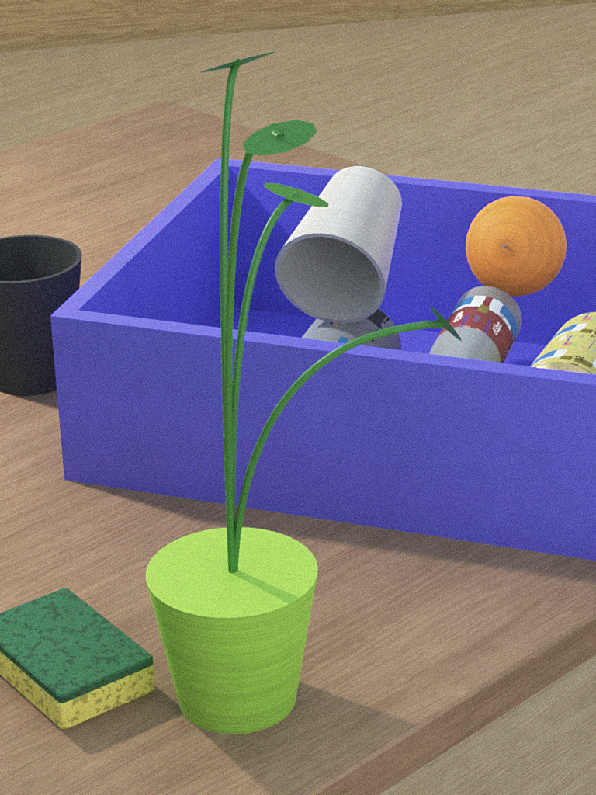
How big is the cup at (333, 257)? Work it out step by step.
True size: about 11.0 cm
Endpoints: (322, 319), (351, 167)
Apparent size = sqrt((351 - 322)^2 + (319 - 167)^2) = 155 px
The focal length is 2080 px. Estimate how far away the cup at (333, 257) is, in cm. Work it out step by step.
Distance = focal length * true size / apparent size = 2080 * 11.0 / 155 = 147.6 cm
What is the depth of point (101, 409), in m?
1.353
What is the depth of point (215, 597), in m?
1.097
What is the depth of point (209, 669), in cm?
110.4
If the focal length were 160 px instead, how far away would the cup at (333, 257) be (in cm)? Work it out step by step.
Distance = focal length * true size / apparent size = 160 * 11.0 / 155 = 11.4 cm
